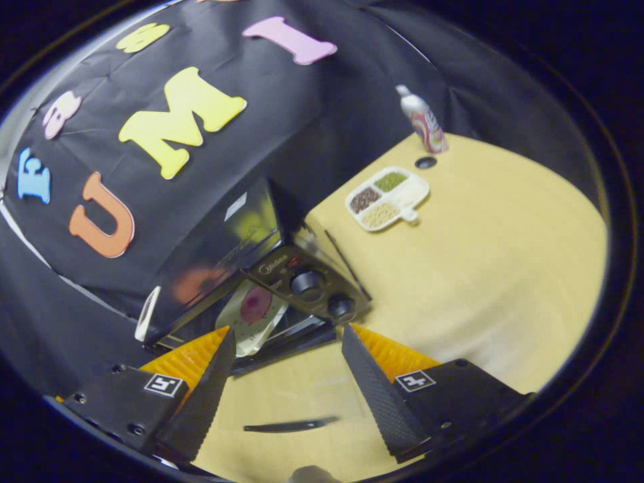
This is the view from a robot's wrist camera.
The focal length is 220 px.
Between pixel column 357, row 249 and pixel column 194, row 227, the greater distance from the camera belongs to pixel column 194, row 227.
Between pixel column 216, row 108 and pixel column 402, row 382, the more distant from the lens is pixel column 216, row 108.
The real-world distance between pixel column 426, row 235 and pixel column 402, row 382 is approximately 296 mm.
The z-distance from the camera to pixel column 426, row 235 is 320 mm.
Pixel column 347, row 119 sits 519 mm from the camera.
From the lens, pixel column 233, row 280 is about 183 mm away.
